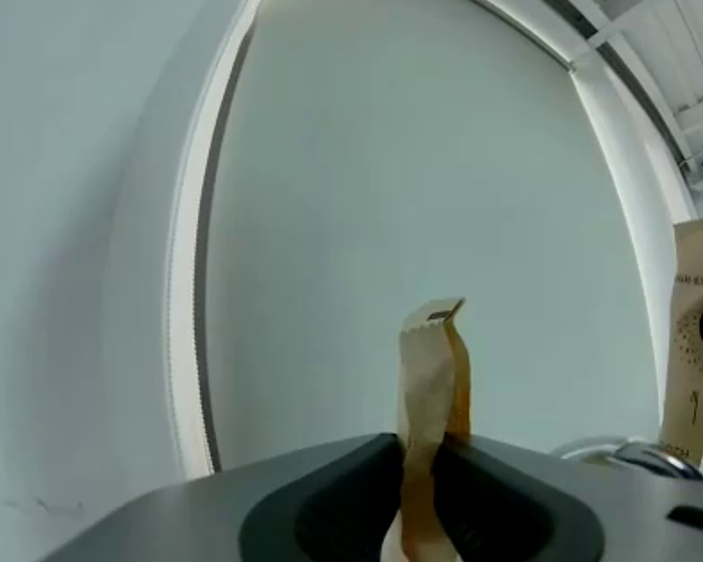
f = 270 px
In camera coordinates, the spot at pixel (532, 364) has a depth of 17.7 inches.
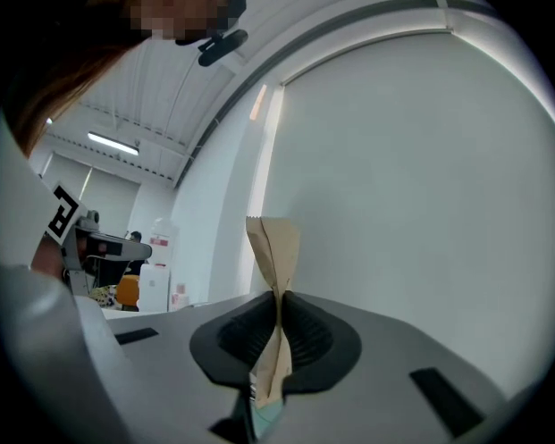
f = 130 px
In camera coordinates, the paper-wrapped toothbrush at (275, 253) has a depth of 3.8 inches.
